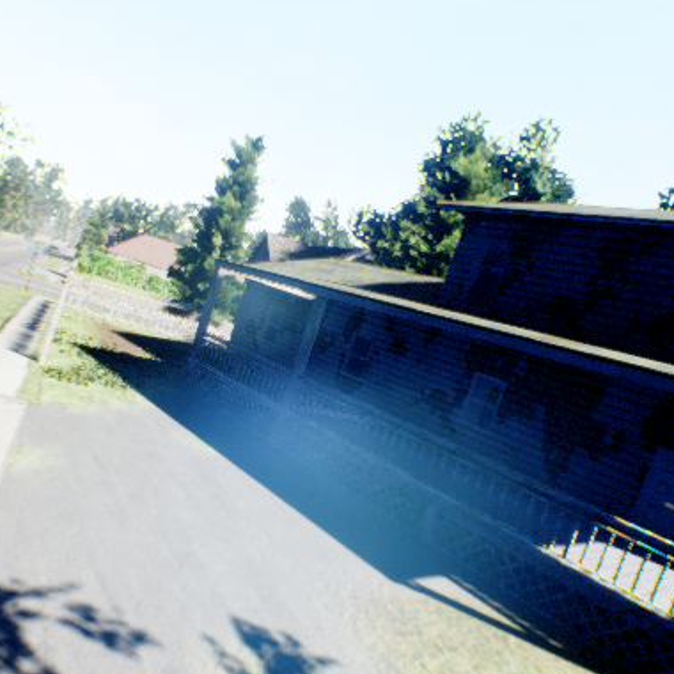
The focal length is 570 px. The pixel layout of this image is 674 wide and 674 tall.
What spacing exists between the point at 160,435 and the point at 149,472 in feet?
8.28

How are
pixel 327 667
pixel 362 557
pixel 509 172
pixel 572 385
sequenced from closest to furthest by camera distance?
pixel 327 667 < pixel 362 557 < pixel 572 385 < pixel 509 172

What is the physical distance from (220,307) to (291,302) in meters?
26.6

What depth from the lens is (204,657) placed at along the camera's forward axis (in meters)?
5.47

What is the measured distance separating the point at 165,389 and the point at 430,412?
8.24m

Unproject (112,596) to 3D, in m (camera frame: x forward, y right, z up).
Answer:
(5.87, -2.47, -2.86)

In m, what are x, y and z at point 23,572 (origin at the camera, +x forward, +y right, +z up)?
(5.70, -3.40, -2.56)

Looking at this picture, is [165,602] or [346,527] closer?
[165,602]

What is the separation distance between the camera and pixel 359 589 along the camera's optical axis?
8249 mm

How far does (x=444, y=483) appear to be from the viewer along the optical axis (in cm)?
1294

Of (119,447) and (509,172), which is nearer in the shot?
(119,447)

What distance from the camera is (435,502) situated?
11.5 m

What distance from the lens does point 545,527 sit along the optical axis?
473 inches

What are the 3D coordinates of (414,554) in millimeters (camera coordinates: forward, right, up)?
(10532, 1370, -4023)

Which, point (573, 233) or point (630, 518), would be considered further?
point (573, 233)

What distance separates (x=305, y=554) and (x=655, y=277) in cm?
1098

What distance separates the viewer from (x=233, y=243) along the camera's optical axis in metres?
47.1

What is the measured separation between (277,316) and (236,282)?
2485 cm

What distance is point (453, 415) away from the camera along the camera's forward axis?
17.3 m

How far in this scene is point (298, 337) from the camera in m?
22.5

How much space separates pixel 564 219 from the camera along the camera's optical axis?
1512 cm

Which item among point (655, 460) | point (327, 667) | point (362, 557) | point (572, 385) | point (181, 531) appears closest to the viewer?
point (327, 667)

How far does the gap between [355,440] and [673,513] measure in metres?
7.12
